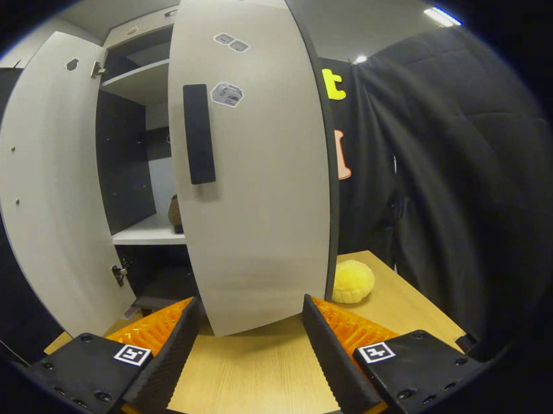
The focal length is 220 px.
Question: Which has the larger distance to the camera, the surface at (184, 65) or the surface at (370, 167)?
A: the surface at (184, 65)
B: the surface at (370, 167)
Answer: B

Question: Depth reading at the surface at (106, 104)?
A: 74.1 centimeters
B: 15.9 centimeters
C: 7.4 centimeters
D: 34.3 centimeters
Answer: D

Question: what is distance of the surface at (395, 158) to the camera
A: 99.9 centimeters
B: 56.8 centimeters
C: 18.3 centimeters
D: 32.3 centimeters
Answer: A

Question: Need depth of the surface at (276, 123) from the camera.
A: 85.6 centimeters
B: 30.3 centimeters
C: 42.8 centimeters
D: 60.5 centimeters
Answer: B

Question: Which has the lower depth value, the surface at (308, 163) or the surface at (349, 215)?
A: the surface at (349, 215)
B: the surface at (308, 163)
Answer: B

